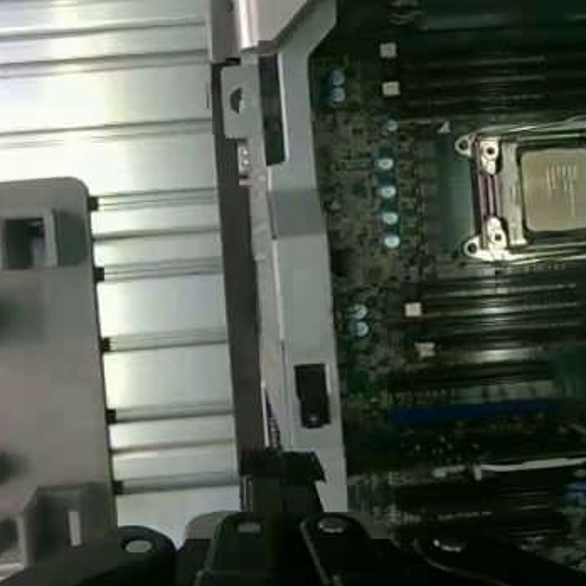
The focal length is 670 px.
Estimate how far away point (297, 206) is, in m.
0.22
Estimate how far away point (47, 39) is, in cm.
37.7
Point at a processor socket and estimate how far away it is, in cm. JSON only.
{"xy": [551, 181], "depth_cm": 35.4}
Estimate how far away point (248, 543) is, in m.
0.11
